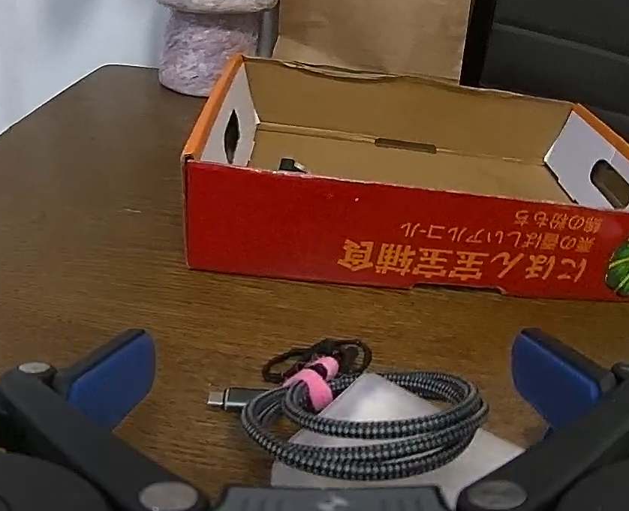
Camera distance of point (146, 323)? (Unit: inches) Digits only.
11.2
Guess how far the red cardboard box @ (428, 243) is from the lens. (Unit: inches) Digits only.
12.2
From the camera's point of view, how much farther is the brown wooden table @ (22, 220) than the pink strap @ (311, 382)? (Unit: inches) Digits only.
4.2
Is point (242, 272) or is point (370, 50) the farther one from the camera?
point (370, 50)
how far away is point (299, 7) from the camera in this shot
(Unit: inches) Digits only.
22.4
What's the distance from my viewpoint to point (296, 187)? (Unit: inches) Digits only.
11.4
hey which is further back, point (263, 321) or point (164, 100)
point (164, 100)
